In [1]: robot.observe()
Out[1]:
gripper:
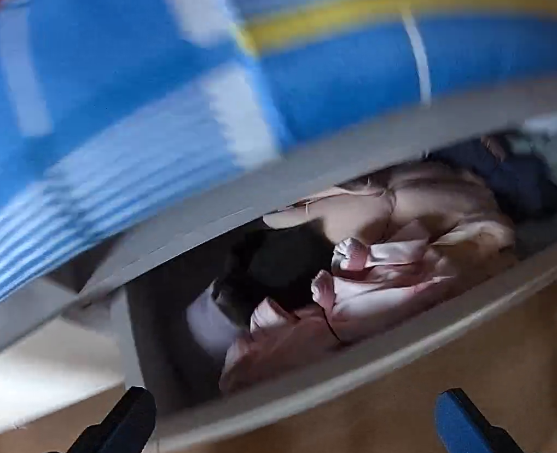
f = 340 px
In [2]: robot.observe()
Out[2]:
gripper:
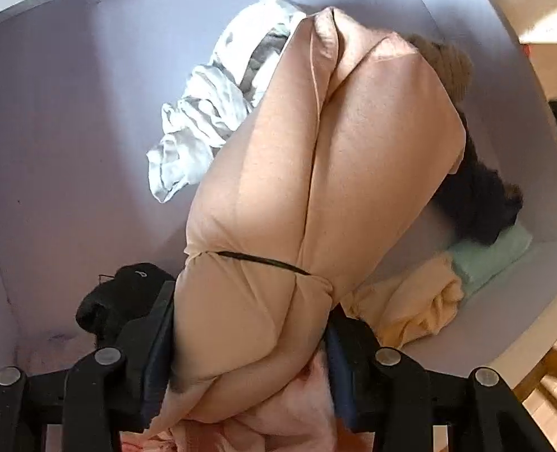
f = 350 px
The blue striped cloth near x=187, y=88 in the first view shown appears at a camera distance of 6.1 cm.
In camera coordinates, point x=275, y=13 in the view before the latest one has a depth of 5.8 cm.
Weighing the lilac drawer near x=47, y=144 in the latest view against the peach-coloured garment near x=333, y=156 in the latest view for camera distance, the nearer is the peach-coloured garment.
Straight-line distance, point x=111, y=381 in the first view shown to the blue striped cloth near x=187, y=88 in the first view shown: 37.7 cm.
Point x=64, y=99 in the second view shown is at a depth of 16.7 cm.
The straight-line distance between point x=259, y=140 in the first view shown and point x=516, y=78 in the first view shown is 7.1 cm.
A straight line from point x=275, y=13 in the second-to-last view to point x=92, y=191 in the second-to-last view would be 5.3 cm long.
